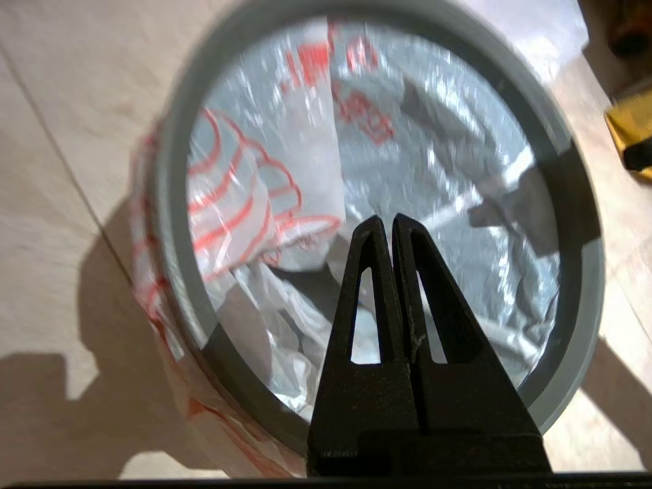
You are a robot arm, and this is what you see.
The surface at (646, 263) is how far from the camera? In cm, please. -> The surface at (646, 263) sits 70cm from the camera.
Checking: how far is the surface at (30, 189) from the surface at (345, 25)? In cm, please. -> From the surface at (30, 189) to the surface at (345, 25) it is 37cm.
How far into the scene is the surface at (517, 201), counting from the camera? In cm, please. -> The range from the camera to the surface at (517, 201) is 27cm.
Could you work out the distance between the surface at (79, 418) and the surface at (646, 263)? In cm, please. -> Measured point to point, the surface at (79, 418) and the surface at (646, 263) are 82cm apart.
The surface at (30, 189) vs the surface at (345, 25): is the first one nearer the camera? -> No.
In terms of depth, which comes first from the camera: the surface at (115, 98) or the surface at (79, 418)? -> Measured from the camera, the closer of the surface at (115, 98) and the surface at (79, 418) is the surface at (79, 418).
